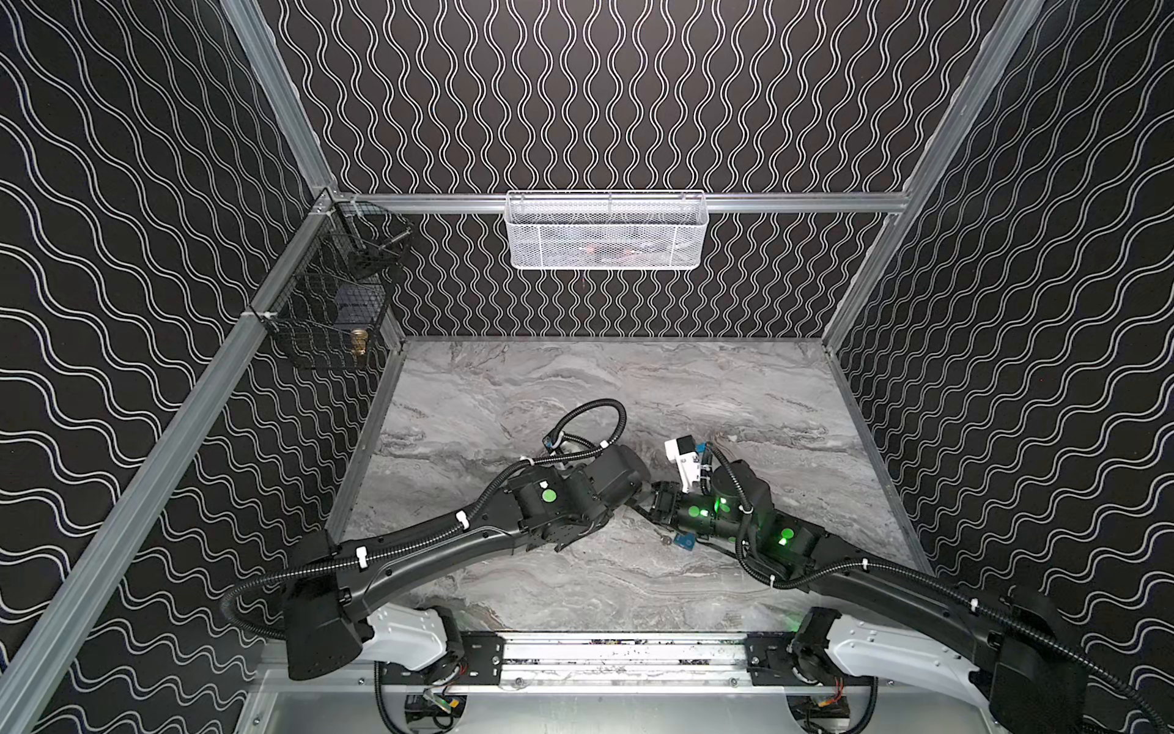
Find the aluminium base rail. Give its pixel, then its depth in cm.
(531, 662), 76.8 cm
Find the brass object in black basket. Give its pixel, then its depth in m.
(359, 334), 0.828 m
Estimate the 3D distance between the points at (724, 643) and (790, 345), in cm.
75.5
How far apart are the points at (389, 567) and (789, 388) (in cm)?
99.5
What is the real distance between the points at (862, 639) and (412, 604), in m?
0.716
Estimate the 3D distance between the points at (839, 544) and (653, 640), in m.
0.387
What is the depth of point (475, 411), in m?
1.079
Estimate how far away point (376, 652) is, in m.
0.532
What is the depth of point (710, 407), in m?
1.085
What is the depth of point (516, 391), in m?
1.112
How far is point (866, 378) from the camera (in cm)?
111.6
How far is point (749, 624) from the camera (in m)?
0.799
